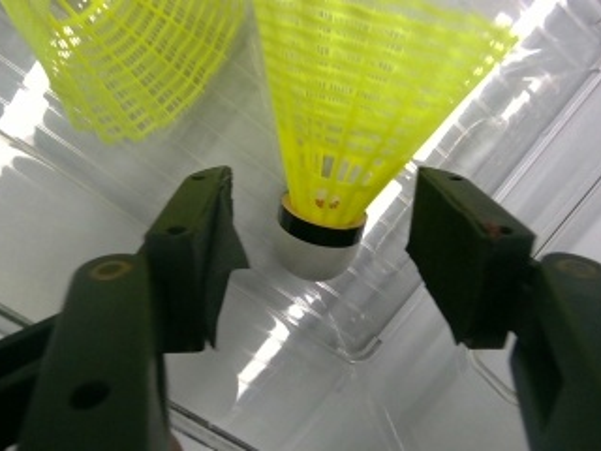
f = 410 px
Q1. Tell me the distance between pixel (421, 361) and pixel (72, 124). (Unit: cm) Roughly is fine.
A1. 15

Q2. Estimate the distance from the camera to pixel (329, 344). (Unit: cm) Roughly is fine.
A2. 15

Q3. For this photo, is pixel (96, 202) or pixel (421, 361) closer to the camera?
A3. pixel (96, 202)

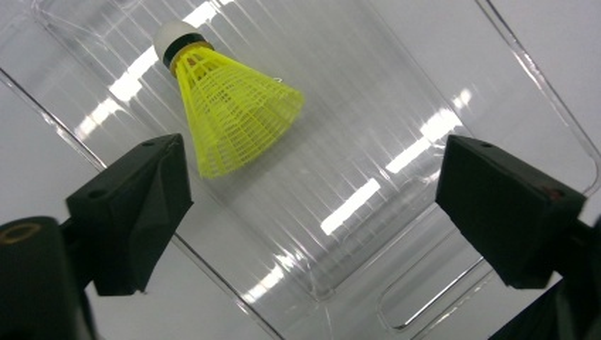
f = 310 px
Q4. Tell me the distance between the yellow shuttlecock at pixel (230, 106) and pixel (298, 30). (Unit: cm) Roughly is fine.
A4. 7

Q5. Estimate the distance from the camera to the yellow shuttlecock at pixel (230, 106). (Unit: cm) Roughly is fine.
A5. 14

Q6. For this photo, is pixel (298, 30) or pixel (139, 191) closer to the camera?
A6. pixel (139, 191)

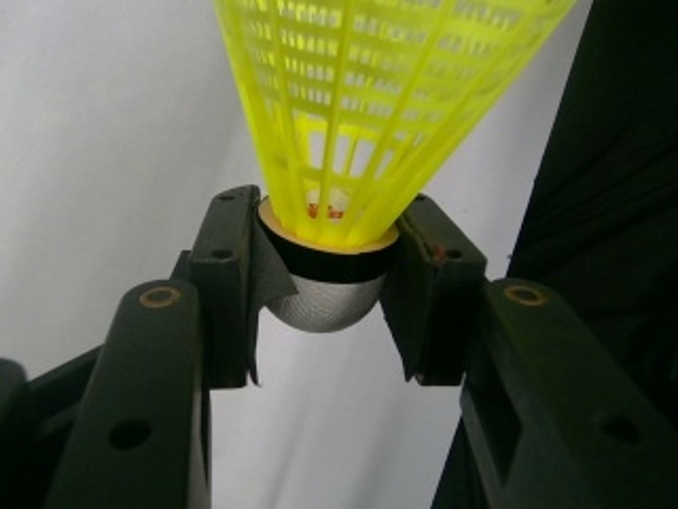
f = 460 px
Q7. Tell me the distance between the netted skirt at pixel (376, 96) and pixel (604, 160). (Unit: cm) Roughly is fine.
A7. 26

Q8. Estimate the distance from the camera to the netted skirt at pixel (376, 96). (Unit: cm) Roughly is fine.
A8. 7

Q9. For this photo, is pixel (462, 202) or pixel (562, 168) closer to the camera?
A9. pixel (462, 202)

